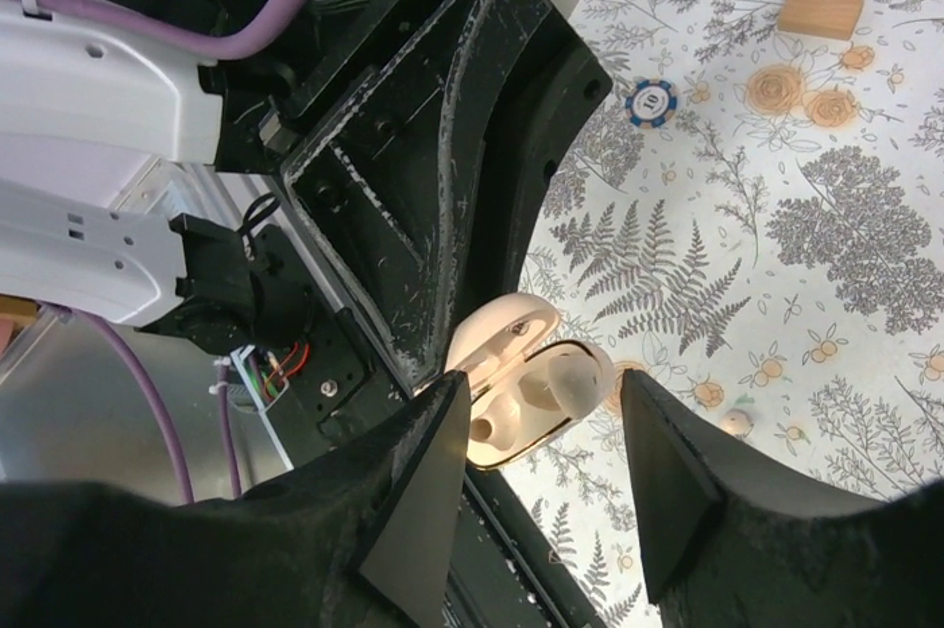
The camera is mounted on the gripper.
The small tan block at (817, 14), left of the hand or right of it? Right for the small tan block at (817, 14).
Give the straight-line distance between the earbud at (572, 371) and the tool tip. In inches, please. About 0.9 in from the earbud at (572, 371).
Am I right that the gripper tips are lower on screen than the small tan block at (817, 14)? Yep.
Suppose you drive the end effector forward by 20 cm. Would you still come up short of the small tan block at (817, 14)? yep
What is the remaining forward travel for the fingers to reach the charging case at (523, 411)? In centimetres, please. 0.8 cm ahead.
